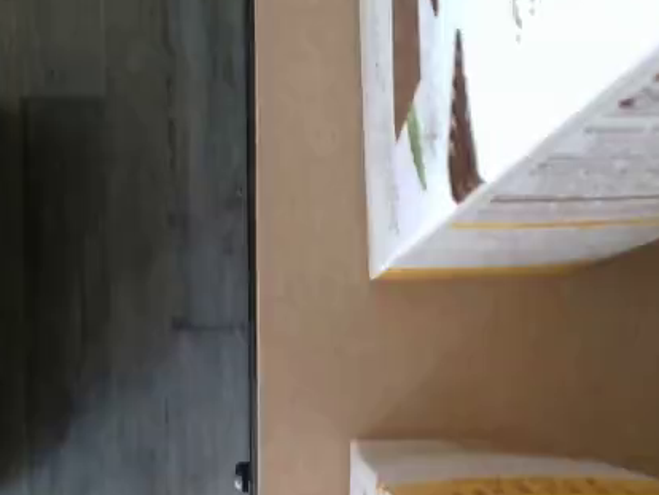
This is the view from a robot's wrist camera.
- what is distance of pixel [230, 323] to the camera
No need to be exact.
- 97 cm, roughly.
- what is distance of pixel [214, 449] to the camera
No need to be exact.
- 95 cm, roughly.
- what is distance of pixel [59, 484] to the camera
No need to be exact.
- 94 cm, roughly.
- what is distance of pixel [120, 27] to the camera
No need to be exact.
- 101 cm, roughly.
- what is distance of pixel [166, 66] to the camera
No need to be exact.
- 100 cm, roughly.
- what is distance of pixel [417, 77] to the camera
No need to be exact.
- 16 cm, roughly.
